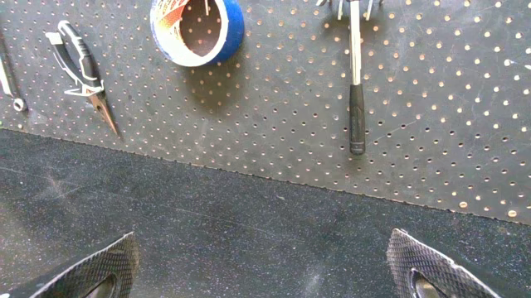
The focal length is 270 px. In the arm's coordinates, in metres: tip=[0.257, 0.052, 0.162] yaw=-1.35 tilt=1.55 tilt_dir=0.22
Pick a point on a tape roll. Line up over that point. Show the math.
Tape roll: pixel (191, 50)
Going straight down, the gripper lands: below the picture
Offset right in the picture ≈ -0.102 m
Offset up in the picture ≈ 0.298 m
Picture right, in the arm's axes = (cos(yaw), sin(yaw)) = (cos(-1.35), sin(-1.35)) = (0.219, -0.976)
Picture up, in the arm's axes = (-sin(yaw), cos(yaw)) = (0.976, 0.219)
Move = offset right * picture right + offset up * picture up = -0.102 * (0.219, -0.976) + 0.298 * (0.976, 0.219) = (0.269, 0.165) m
New position = tip + move = (0.257, 0.052) + (0.269, 0.165) = (0.526, 0.217) m
Length of the move = sqrt(0.269^2 + 0.165^2) = 0.316 m
Already lined up (within 0.02 m)? 0.316 >= 0.02, so no
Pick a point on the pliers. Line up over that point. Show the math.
Pliers: pixel (85, 78)
Going straight down, the gripper lands: below the picture
Offset right in the picture ≈ -0.276 m
Offset up in the picture ≈ 0.332 m
Picture right, in the arm's axes = (cos(yaw), sin(yaw)) = (cos(-1.35), sin(-1.35)) = (0.219, -0.976)
Picture up, in the arm's axes = (-sin(yaw), cos(yaw)) = (0.976, 0.219)
Move = offset right * picture right + offset up * picture up = -0.276 * (0.219, -0.976) + 0.332 * (0.976, 0.219) = (0.264, 0.342) m
New position = tip + move = (0.257, 0.052) + (0.264, 0.342) = (0.521, 0.394) m
Length of the move = sqrt(0.264^2 + 0.342^2) = 0.432 m
Already lined up (within 0.02 m)? 0.432 >= 0.02, so no
